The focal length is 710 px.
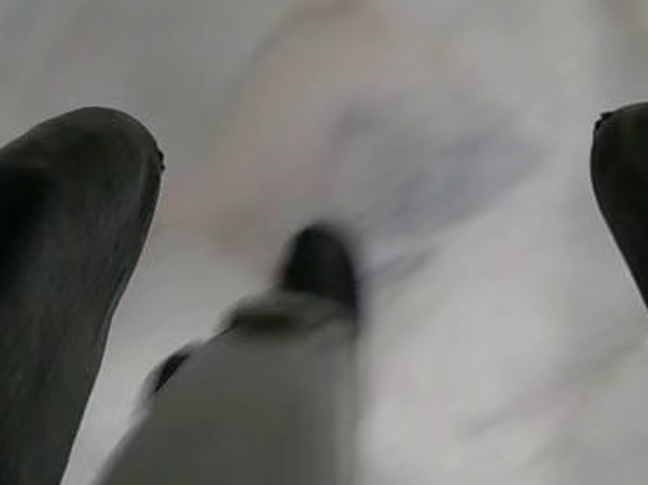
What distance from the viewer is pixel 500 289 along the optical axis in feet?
2.027

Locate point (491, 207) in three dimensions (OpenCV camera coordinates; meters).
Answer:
(0.145, -0.031, 0.608)

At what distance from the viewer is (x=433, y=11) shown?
587mm

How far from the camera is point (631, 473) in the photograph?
63.1 cm

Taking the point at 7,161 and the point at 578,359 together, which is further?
the point at 578,359

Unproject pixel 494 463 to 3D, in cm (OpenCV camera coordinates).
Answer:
(15.4, 19.8, 63.8)

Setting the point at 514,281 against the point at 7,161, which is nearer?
the point at 7,161

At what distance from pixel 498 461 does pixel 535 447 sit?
3.5 cm

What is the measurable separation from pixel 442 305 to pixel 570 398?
0.141 metres

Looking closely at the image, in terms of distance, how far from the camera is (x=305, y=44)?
598 mm

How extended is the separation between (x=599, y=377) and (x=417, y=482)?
18.8 cm

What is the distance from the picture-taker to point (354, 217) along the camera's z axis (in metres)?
0.615

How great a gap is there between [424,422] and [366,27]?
351 millimetres

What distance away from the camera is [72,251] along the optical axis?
0.253ft

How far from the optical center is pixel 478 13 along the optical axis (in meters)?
0.585

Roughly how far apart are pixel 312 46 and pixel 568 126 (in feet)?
0.752

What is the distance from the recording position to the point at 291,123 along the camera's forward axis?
60.6 centimetres

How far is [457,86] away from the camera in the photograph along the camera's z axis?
595 mm

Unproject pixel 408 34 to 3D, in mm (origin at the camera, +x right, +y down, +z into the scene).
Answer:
(72, -176, 591)

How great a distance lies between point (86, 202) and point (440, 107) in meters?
0.544
